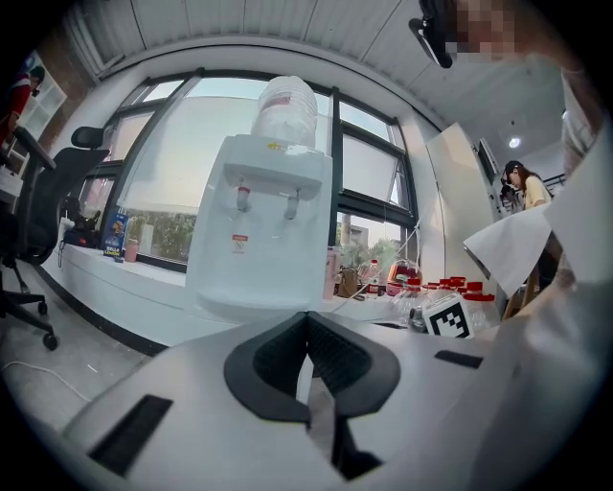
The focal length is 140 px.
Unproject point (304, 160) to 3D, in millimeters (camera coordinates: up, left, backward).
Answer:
(209, 3, -335)

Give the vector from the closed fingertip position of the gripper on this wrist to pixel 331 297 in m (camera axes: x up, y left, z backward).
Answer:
(-0.218, -0.126, -0.589)

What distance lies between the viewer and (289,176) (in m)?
0.324

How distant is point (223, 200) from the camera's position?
30.0 centimetres

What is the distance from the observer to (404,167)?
129.5cm

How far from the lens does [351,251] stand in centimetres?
115.7

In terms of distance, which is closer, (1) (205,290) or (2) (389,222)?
(1) (205,290)

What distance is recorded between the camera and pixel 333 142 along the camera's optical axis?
3.455ft

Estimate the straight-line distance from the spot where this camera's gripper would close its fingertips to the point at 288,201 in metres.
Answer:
0.243

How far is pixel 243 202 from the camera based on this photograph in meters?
0.293

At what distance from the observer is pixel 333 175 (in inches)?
39.47

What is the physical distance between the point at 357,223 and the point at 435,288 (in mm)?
757

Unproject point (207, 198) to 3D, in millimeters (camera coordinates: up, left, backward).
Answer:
(97, 212, -274)

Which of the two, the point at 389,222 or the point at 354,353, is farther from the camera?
the point at 389,222

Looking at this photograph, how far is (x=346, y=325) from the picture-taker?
8.3cm

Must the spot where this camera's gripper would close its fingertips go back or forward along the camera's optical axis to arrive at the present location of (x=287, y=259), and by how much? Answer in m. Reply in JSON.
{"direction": "forward", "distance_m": 0.214}

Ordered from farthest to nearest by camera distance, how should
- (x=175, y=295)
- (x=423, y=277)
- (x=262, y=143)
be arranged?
(x=423, y=277) > (x=175, y=295) > (x=262, y=143)

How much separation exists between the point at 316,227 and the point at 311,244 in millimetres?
40

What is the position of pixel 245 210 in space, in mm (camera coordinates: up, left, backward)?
(78, 138, -319)

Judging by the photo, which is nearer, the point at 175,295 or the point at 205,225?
the point at 205,225

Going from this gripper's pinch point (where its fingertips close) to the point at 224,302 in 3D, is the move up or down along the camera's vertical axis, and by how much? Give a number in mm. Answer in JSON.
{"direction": "down", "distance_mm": 56}

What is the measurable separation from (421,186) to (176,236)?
2.105 metres

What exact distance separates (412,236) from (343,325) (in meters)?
1.527

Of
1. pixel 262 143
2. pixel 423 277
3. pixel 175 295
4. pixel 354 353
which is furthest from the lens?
pixel 423 277

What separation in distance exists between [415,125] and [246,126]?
5.957 ft

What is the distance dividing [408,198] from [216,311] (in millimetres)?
1673

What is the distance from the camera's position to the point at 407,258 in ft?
4.022
